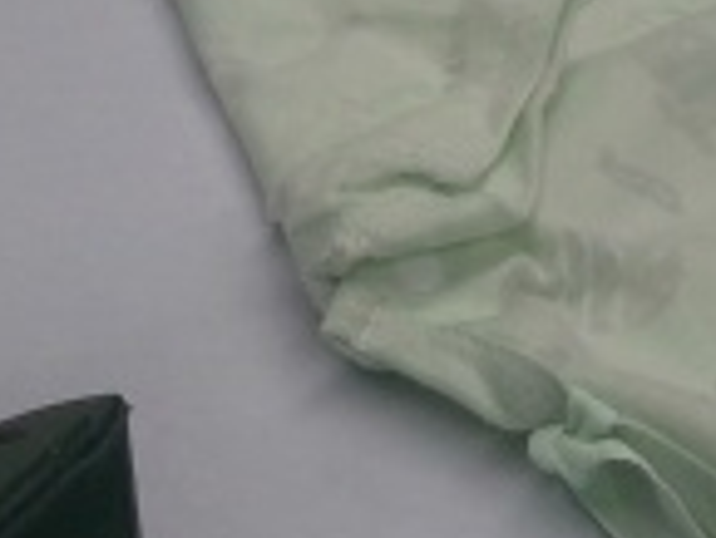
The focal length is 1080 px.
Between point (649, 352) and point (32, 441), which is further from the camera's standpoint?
point (649, 352)

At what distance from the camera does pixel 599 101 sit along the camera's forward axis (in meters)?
0.205

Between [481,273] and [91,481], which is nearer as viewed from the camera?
[91,481]

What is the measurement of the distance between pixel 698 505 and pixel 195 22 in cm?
14.1

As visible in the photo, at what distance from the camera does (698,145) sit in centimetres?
21.0

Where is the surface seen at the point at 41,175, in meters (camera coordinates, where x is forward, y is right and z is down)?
(0.196, -0.053, -0.015)

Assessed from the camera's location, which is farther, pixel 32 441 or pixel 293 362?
pixel 293 362

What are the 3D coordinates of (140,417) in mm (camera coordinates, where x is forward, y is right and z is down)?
(159, -30, 22)

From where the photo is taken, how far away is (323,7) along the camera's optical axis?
0.753 ft

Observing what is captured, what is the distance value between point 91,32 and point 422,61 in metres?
0.066

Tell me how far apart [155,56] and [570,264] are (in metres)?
0.099

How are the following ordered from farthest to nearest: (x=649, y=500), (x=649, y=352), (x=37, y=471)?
1. (x=649, y=352)
2. (x=649, y=500)
3. (x=37, y=471)

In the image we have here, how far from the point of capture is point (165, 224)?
7.48 inches

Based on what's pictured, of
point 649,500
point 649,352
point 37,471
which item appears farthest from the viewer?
point 649,352

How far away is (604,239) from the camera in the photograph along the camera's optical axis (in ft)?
0.584

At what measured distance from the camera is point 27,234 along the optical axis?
184 mm

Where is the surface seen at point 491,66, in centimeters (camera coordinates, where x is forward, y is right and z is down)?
(21.2, 2.7, -3.9)

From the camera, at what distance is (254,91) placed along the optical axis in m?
0.210

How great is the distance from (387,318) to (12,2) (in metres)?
0.118

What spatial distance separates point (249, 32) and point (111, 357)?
0.083m

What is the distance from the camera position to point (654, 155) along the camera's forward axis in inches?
7.87

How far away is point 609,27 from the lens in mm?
259

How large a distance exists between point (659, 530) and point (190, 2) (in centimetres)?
14.5
